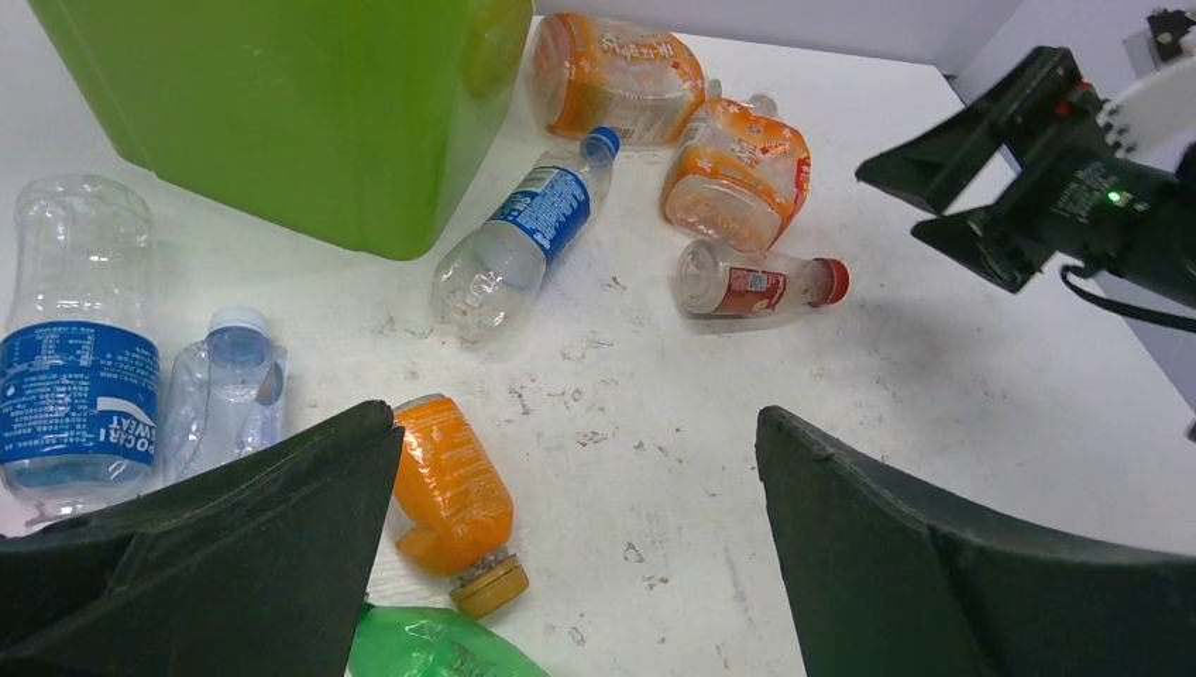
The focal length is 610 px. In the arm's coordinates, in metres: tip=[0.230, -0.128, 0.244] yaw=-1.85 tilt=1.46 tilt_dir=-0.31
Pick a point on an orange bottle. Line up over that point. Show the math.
Orange bottle: pixel (450, 490)
Where the gripper would land: (475, 580)
Error right in the image ≈ -0.020 m
Error up in the image ≈ 0.039 m
Image right, in the arm's axes = (cos(yaw), sin(yaw)) = (cos(-1.85), sin(-1.85)) = (-0.276, -0.961)
Image up, in the arm's axes = (-sin(yaw), cos(yaw)) = (0.961, -0.276)
Move = error right × image right + error up × image up = -0.020 × (-0.276, -0.961) + 0.039 × (0.961, -0.276) = (0.043, 0.008) m
New position = tip + move = (0.230, -0.128) + (0.043, 0.008) = (0.273, -0.120) m
Length of the move = √(0.043² + 0.008²) = 0.044 m
Lined up already (within 0.02 m)? 0.044 ≥ 0.02, so no
